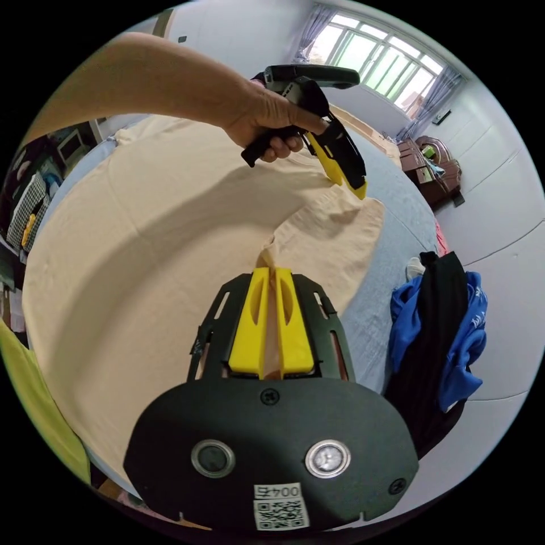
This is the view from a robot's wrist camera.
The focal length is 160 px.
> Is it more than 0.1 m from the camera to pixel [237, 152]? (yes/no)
Yes
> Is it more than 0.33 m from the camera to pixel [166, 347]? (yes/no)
No
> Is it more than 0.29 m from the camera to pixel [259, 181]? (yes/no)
No
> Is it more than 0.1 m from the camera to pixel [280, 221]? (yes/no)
Yes
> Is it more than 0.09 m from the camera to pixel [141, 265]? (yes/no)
Yes
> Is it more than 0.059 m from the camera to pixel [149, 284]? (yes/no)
Yes
